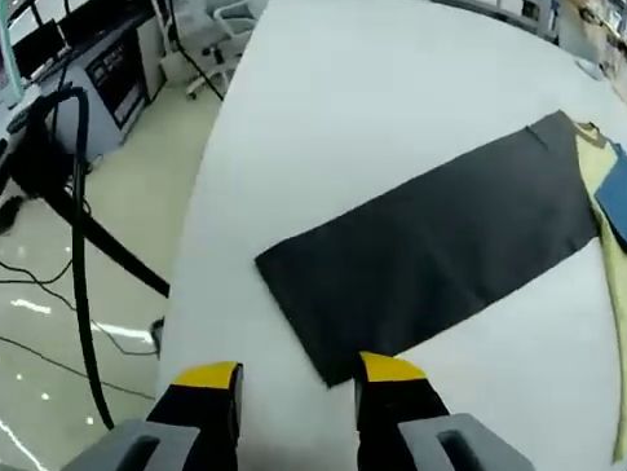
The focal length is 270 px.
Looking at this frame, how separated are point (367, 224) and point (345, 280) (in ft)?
0.13

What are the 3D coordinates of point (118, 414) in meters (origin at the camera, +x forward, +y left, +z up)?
(0.715, 0.772, -0.729)

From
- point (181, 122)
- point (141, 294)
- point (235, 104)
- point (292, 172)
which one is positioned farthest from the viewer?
point (181, 122)

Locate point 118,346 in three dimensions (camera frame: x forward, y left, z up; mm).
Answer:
(868, 812, -468)

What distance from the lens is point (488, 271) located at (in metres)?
0.14

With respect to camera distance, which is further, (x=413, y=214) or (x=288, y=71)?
(x=288, y=71)

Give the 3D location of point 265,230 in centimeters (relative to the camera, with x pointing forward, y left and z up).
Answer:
(17.3, 3.0, 0.3)

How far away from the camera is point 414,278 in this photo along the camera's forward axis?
0.15 metres

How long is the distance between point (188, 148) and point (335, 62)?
1358 millimetres

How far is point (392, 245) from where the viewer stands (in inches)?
6.26

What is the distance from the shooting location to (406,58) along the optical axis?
29.2 cm

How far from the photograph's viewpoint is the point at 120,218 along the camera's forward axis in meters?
1.19

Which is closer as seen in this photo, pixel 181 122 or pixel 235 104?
pixel 235 104

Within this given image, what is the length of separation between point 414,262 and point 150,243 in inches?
48.93

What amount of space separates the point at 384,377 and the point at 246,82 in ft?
1.05

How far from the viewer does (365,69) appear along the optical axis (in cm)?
27.6

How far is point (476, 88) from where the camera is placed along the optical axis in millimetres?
253

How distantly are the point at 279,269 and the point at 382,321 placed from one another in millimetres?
65

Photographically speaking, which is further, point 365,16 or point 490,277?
point 365,16

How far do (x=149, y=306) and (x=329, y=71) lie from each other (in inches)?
42.80

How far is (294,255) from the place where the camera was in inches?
6.35

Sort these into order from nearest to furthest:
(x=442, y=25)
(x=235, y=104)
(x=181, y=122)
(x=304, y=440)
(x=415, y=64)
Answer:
(x=304, y=440) → (x=235, y=104) → (x=415, y=64) → (x=442, y=25) → (x=181, y=122)

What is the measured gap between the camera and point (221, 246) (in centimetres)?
17.0
